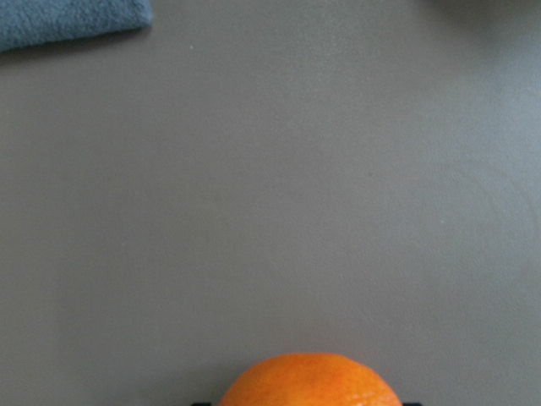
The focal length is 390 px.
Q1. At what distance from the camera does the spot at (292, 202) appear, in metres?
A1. 0.167 metres.

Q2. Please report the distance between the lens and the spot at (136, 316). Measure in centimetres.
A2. 16.1 centimetres.

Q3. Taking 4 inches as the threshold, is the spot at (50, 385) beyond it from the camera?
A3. Yep.

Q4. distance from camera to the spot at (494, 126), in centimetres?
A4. 17.2 centimetres.

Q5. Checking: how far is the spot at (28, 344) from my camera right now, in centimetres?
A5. 16.0 centimetres.

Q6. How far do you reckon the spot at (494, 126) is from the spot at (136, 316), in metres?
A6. 0.174 metres.

